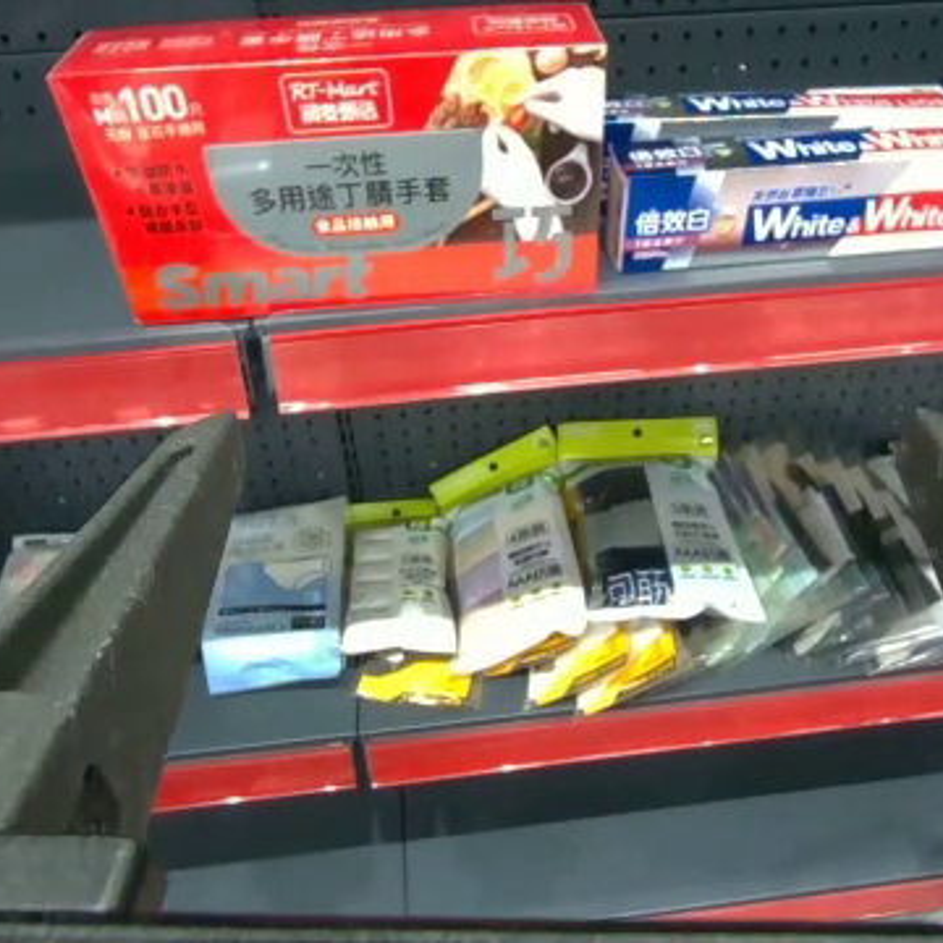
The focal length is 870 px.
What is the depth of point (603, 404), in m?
0.845
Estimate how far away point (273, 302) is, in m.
0.425
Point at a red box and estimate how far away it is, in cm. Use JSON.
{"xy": [336, 158], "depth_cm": 38.2}
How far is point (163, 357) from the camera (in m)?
0.422
